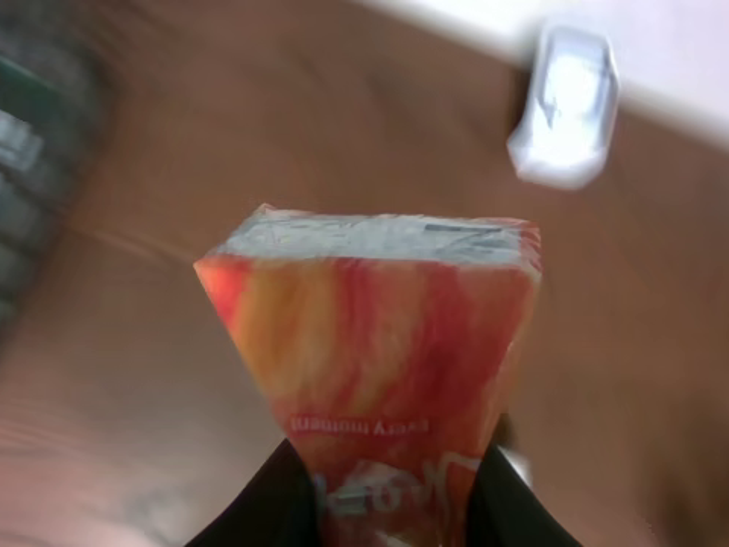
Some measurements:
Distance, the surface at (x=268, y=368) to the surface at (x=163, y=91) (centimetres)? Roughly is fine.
about 51 centimetres
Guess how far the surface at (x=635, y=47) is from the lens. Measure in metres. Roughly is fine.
about 0.53 metres
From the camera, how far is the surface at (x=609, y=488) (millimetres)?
about 519 millimetres
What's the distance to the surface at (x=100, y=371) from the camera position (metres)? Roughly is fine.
about 0.45 metres
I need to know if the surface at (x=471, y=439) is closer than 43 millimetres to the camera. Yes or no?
no
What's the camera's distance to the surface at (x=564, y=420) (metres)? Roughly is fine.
about 0.52 metres
